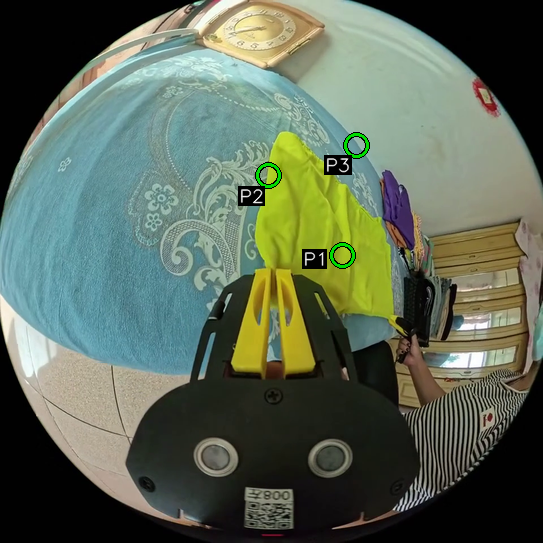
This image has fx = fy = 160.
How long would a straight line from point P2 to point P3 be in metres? About 0.850 metres.
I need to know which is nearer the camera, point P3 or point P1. Closer: point P1
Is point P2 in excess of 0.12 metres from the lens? Yep
